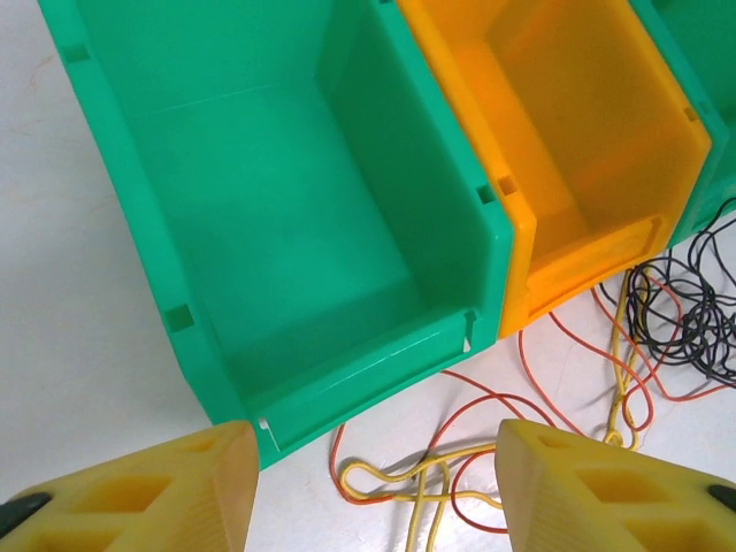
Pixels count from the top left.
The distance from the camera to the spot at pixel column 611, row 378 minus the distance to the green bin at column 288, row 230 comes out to 34 mm.
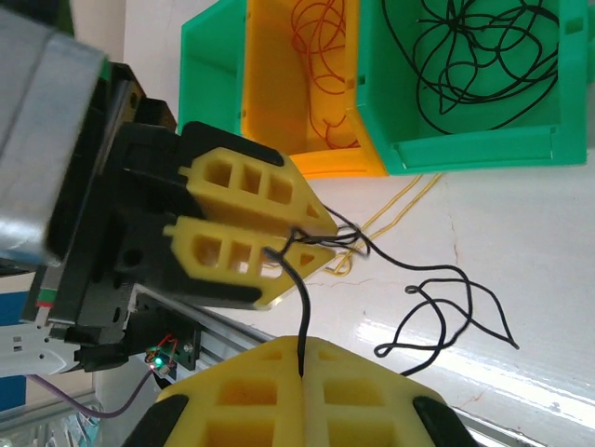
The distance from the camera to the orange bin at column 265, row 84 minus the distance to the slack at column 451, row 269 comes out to 56 mm.
